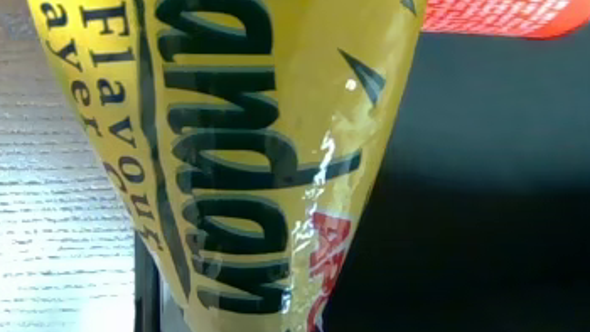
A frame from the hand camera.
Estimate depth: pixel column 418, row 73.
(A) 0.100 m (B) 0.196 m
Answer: B
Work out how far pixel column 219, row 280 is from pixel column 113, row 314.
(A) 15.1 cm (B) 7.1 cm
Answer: A
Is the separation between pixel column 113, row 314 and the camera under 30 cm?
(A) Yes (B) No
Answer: A
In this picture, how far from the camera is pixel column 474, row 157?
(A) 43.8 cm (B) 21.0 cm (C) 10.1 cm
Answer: B
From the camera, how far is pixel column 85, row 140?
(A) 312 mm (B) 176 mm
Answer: B
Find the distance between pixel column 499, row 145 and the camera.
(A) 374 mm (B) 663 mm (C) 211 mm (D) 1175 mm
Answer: C
